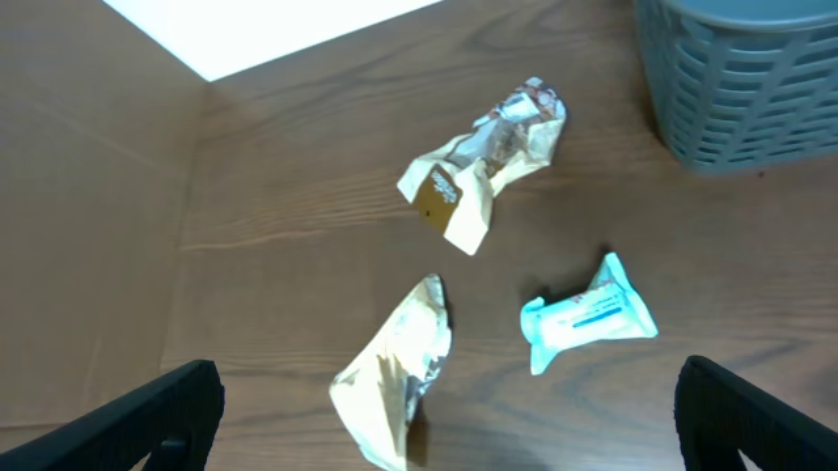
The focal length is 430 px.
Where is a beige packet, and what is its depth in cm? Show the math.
Location: (380, 386)
Edge pixels: (359, 353), (434, 380)
Size in the image = √((434 − 359)² + (380 − 353)²) = 80 px
Actual size ≈ 8.9 cm
Distance from the camera = focal length × actual size ÷ size in the image = 430 × 8.9 ÷ 80 = 47.8 cm
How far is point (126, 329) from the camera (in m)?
0.612
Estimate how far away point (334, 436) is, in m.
0.504
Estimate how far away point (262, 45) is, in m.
0.730
